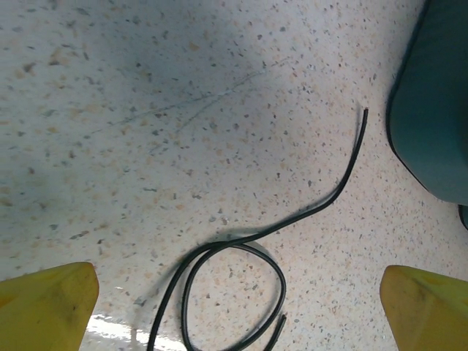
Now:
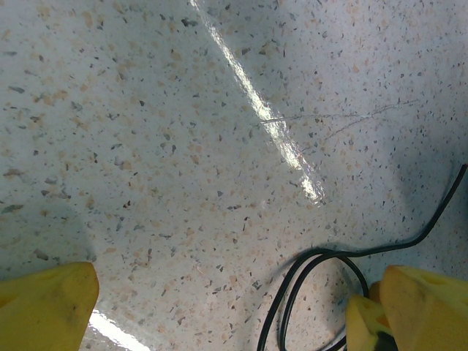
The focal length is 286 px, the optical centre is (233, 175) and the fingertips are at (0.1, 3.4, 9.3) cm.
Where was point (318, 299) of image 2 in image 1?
[226, 292]
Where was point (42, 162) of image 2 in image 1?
out of view
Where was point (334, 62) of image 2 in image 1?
[160, 47]
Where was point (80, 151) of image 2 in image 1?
out of view
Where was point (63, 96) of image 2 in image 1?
out of view
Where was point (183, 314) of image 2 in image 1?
out of view
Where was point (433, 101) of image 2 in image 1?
[311, 53]
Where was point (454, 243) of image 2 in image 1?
[381, 189]
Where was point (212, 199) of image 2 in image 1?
[47, 236]
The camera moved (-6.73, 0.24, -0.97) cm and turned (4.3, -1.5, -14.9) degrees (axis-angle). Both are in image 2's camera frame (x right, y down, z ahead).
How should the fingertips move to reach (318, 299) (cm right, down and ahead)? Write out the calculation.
Match in image 1: (226, 292)
Lens distortion: small
Corrected for the turn = (226, 292) rotated by (-4.3, 1.5, 14.9) degrees = (200, 312)
Disparity in x = 200 - 318 = -118 px
Pixels from centre = 200 - 233 = -33 px
Depth = (focal length × move right - pixels from centre × move ahead) / disparity = (286 × (-6.73) - (-33) × (-0.97)) / (-118) = (-1924.78 - 32.01) / (-118) = -1956.79 / (-118) = 16.6 cm
Right of the camera ≈ 5.0 cm
Down from the camera ≈ 7.3 cm
From the fingertips = (right, down, depth) - fingertips = (5.0, 7.3, 16.6) - (0.1, 3.4, 9.3) = (4.9, 3.9, 7.3) cm
Between the fingers? no
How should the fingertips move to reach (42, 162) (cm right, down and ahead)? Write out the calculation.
Match in image 1: out of view, so can't triangulate
Depth ≈ 9.1 cm
Right of the camera = (x - centre x) × depth / focal length = (42 - 233) × 9.1 / 286 = -6.1 cm
Down from the camera = (y - centre y) × depth / focal length = (162 - 175) × 9.1 / 286 = -0.4 cm
From the fingertips = (right, down, depth) - fingertips = (-6.1, -0.4, 9.1) - (0.1, 3.4, 9.3) = (-6.2, -3.8, -0.2) cm
Between the fingers? no
